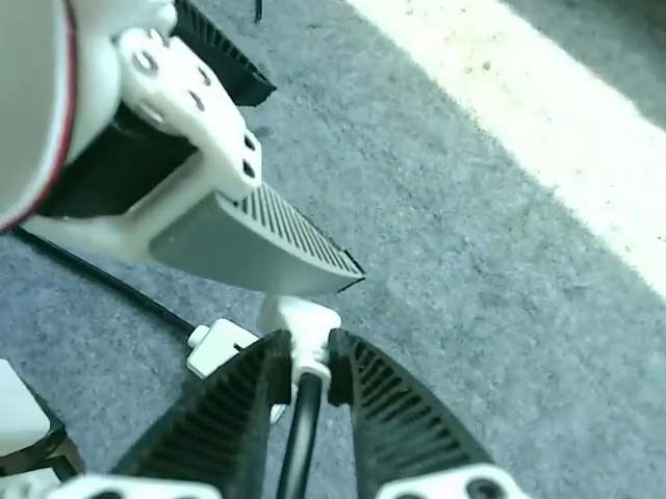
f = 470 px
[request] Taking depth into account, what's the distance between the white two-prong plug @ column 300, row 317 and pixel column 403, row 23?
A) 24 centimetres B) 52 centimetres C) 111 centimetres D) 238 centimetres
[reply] A) 24 centimetres
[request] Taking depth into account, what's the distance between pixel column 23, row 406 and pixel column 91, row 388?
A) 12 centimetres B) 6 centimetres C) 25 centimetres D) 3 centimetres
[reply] D) 3 centimetres
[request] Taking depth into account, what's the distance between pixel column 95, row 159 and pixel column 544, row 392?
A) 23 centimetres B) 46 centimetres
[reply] A) 23 centimetres
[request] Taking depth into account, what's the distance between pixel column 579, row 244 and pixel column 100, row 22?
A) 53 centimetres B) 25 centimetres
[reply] B) 25 centimetres
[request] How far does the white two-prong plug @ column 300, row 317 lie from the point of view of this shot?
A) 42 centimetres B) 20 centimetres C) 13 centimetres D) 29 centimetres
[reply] C) 13 centimetres
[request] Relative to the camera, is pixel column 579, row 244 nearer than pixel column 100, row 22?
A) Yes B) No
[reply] B) No
